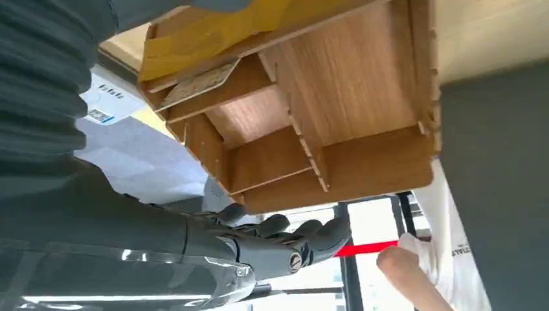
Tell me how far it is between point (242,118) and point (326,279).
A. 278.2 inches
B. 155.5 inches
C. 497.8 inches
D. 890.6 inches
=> B
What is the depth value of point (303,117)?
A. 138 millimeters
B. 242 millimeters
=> B
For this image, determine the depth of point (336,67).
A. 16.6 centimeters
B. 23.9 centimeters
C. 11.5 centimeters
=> B
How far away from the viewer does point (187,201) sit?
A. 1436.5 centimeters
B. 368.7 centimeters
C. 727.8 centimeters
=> B
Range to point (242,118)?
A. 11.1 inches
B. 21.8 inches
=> A
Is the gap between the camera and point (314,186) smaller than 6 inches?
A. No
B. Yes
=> A
